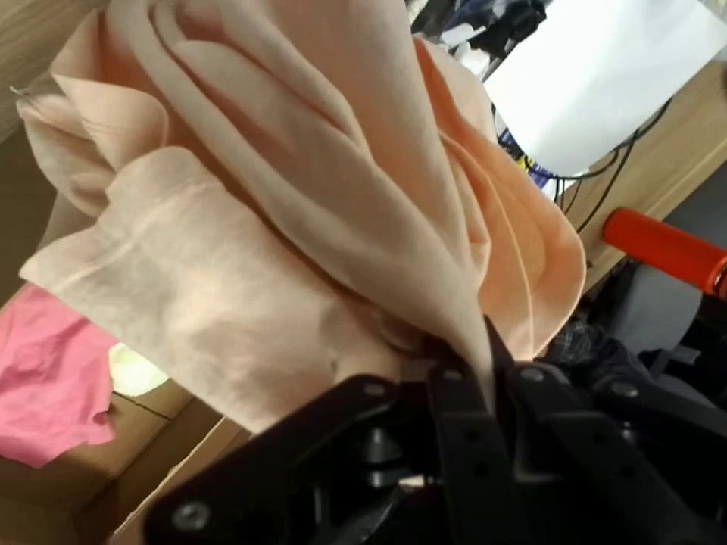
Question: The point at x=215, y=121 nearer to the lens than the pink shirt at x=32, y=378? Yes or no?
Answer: Yes

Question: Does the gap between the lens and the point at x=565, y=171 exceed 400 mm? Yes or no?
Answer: Yes

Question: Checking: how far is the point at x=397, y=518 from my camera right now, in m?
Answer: 0.088 m

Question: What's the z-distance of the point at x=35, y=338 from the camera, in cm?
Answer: 54.0 cm

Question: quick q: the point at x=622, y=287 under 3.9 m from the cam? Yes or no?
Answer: Yes

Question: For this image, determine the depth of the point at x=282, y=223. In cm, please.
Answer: 15.6 cm

